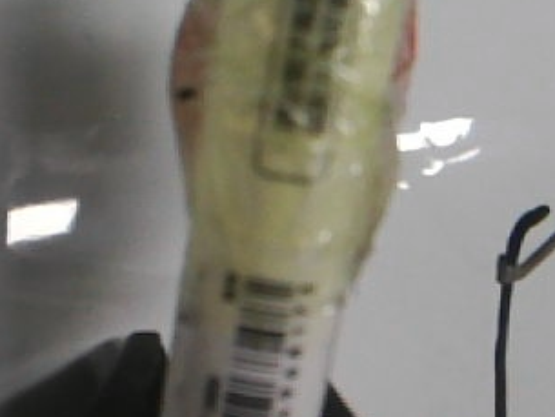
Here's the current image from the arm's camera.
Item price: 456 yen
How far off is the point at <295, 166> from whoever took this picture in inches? Roughly 2.9 inches
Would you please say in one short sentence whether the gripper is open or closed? The gripper's state can't be clearly told, because the package blocks most of the view between the dark parts at the bottom edge.
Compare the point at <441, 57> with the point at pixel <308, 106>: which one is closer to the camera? The point at pixel <308, 106>
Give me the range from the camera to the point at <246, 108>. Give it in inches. Roughly 2.9 inches
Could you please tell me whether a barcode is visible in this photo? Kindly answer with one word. Yes
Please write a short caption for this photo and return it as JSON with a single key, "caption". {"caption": "A blurry close-up of a pale yellow-green package with a barcode in front of a shiny grey-white surface"}
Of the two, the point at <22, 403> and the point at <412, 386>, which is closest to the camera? The point at <22, 403>
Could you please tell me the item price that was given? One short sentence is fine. The item price is 456 yen.
